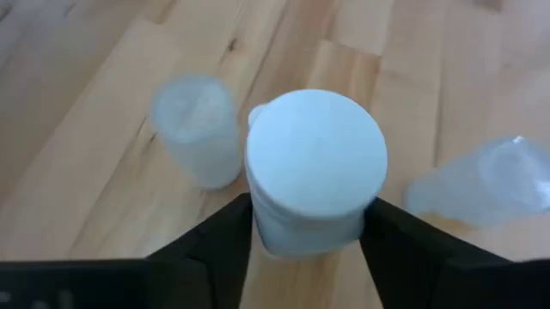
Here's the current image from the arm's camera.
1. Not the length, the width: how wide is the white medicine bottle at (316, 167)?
4.1 cm
